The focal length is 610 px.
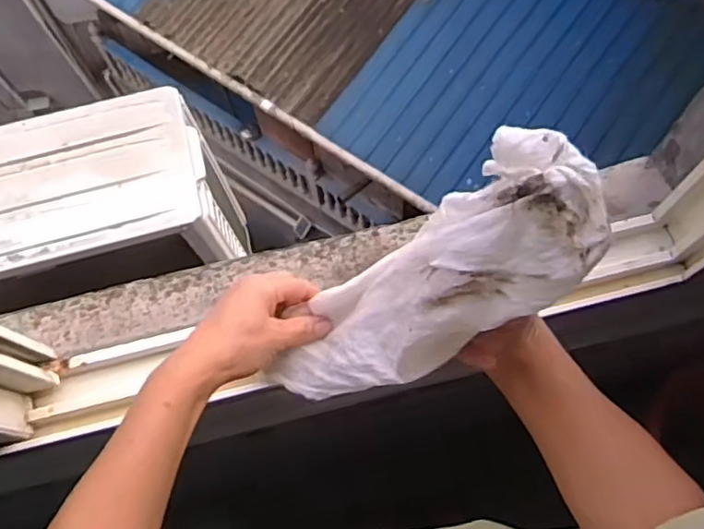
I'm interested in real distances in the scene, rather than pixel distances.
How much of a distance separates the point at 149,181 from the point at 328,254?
1.327ft

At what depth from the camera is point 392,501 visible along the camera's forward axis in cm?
55.8

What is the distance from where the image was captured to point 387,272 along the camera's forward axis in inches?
16.98

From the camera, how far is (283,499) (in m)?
0.55

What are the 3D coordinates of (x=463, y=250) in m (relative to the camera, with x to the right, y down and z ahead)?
(0.062, -0.008, 0.336)

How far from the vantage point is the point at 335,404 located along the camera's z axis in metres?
0.57

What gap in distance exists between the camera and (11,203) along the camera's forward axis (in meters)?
0.96

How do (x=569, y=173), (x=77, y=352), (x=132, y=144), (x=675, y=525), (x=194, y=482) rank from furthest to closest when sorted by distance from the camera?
(x=132, y=144) > (x=77, y=352) > (x=194, y=482) > (x=675, y=525) > (x=569, y=173)

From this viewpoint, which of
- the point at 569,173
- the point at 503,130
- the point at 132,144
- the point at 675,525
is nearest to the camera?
the point at 569,173

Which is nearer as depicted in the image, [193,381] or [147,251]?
[193,381]

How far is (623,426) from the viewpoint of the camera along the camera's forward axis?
0.43 metres

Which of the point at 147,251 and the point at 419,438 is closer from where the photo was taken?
the point at 419,438

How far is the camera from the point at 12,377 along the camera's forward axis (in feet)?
1.86

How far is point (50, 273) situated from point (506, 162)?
0.87 m

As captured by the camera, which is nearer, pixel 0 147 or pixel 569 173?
pixel 569 173

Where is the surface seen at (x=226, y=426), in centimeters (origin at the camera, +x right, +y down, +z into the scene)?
(-11.2, 14.4, 54.9)

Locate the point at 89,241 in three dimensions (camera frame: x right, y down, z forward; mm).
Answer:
(-393, -35, 915)

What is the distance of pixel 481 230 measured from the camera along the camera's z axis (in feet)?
1.07

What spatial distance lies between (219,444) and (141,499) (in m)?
0.17

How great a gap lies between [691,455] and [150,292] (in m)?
0.94

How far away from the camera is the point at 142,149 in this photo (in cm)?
96.7

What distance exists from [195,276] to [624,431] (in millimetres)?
467

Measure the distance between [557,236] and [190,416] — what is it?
0.27 meters
